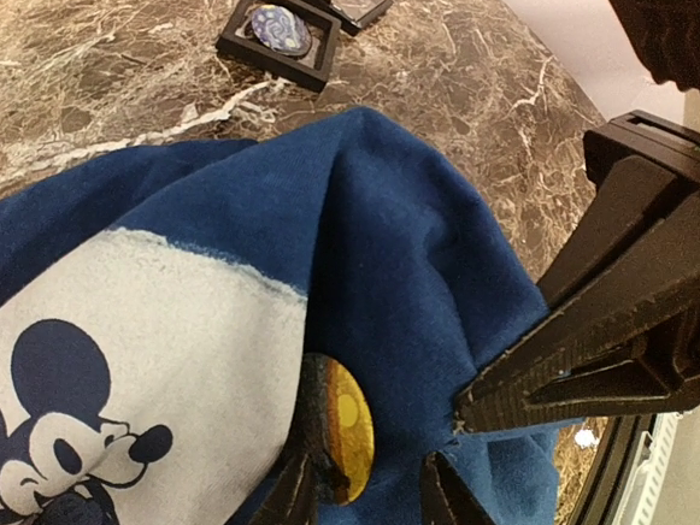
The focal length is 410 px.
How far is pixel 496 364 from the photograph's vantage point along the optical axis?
8.8cm

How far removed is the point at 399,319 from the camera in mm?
97

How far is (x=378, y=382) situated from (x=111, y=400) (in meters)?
0.065

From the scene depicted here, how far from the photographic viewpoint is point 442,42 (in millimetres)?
316

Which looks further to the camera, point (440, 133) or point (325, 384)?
point (440, 133)

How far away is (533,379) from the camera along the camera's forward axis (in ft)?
0.271

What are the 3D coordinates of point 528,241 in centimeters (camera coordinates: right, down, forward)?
(12.5, -1.5, 27.3)

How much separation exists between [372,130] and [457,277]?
0.155 ft

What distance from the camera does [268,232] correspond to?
103 millimetres

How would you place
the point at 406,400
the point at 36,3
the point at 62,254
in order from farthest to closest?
the point at 36,3, the point at 62,254, the point at 406,400

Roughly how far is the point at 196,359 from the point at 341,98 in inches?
7.46

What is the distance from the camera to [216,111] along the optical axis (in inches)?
7.72

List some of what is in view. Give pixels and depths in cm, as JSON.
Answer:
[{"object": "brooch", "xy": [346, 428], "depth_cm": 9.9}, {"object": "garment", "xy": [381, 247], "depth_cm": 10.2}]

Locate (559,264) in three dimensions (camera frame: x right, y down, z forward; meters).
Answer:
(0.050, 0.001, 0.090)

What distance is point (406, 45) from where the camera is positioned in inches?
11.44

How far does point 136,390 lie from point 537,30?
1.842 feet

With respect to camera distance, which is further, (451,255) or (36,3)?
(36,3)

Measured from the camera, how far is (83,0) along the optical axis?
0.178 meters
